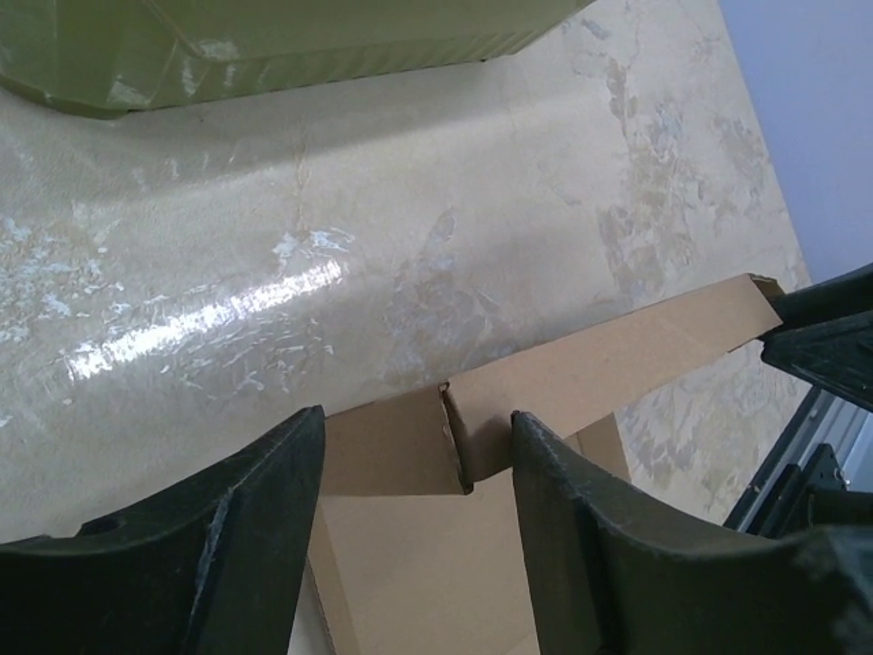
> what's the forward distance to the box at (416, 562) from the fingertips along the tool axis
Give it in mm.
The box at (416, 562) is 15 mm ahead.
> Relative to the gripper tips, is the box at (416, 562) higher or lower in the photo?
The box at (416, 562) is lower in the photo.
